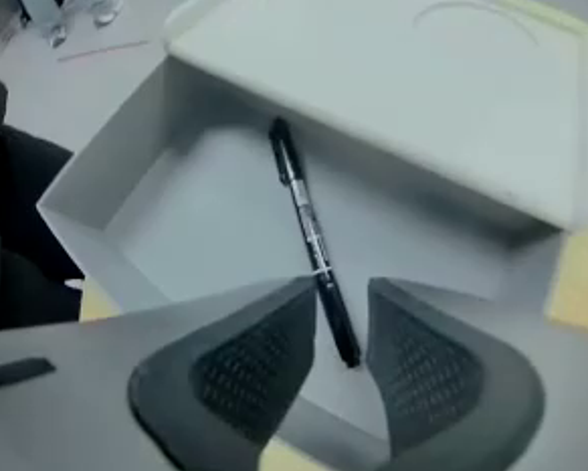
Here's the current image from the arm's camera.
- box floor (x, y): (152,209)
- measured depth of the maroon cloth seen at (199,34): can't see any maroon cloth
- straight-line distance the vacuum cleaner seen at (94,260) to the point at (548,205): not in frame
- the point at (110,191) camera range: 18.9 centimetres
